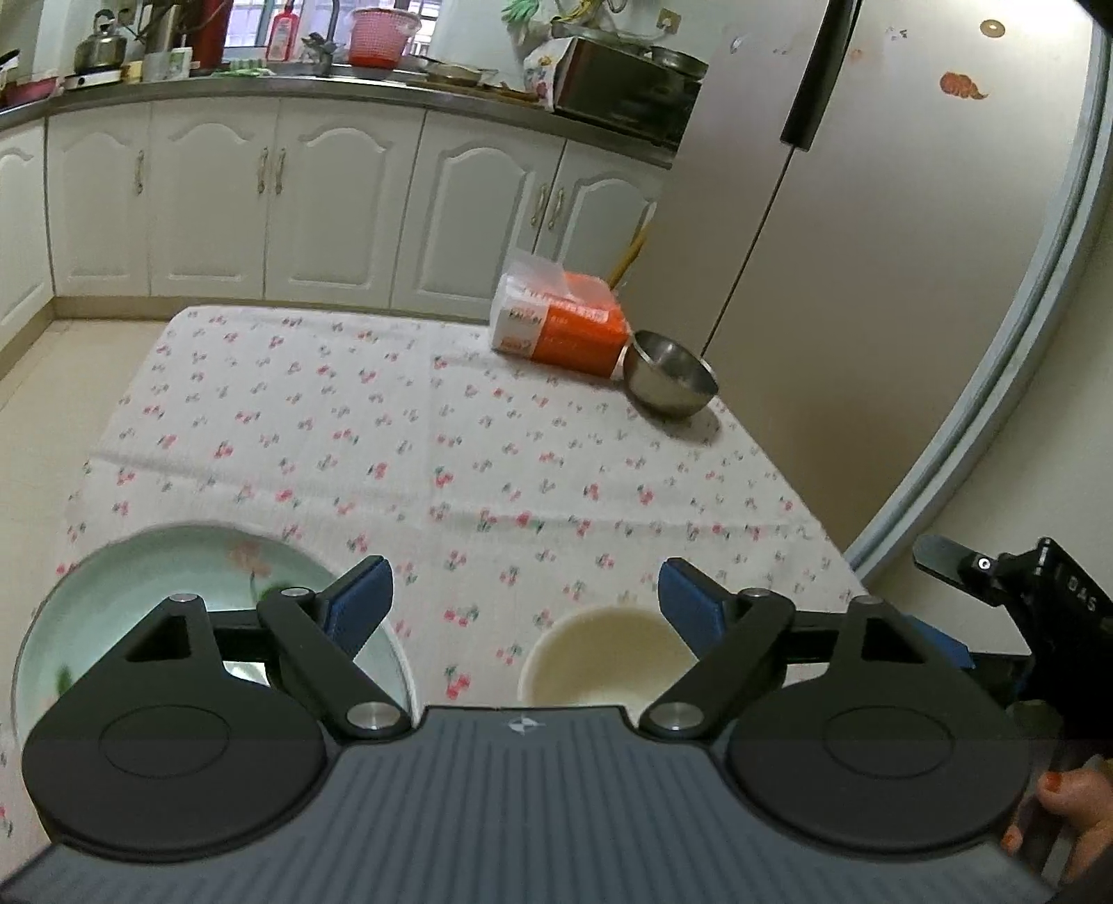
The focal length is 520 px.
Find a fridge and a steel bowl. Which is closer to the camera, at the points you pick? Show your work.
Fridge: at (875, 177), depth: about 46.2 cm
Steel bowl: at (666, 377), depth: about 40.4 cm
Depths: 40.4 < 46.2
Closer: steel bowl
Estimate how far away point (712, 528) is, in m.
0.338
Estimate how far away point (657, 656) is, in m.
0.217
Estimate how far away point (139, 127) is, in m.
0.799
